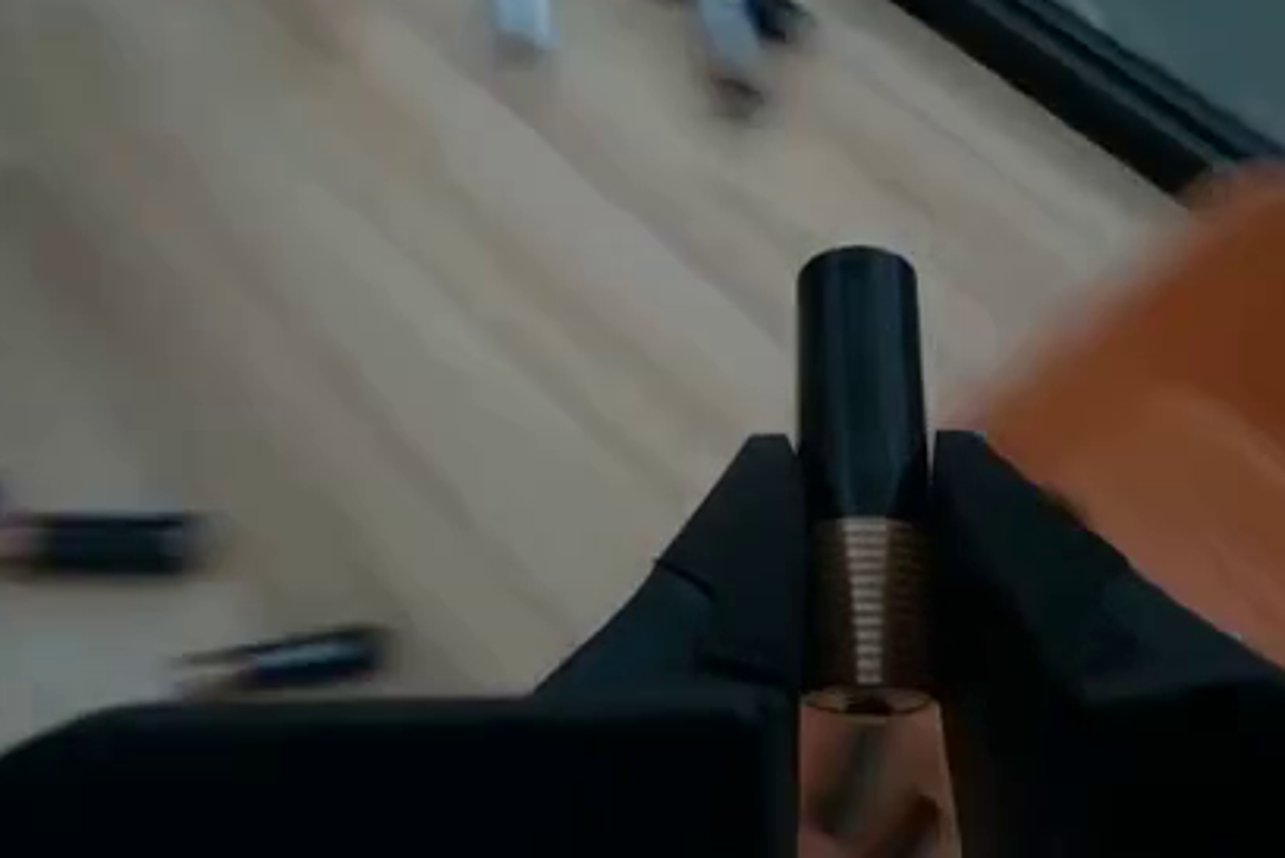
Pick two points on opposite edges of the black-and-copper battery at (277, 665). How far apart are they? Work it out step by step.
Physical size ≈ 4.4 cm
Endpoints: (182, 681), (387, 647)
Size in the image = √((387 − 182)² + (681 − 647)²) = 208 px
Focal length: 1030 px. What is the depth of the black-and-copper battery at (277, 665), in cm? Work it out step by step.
Distance from the camera = focal length × physical size ÷ size in the image = 1030 × 4.4 ÷ 208 = 21.8 cm
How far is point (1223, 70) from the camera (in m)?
1.617
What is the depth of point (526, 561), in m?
0.245
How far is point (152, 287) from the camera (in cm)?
27.7
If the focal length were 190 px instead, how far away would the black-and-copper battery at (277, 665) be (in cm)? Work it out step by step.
Distance from the camera = focal length × physical size ÷ size in the image = 190 × 4.4 ÷ 208 = 4.0 cm
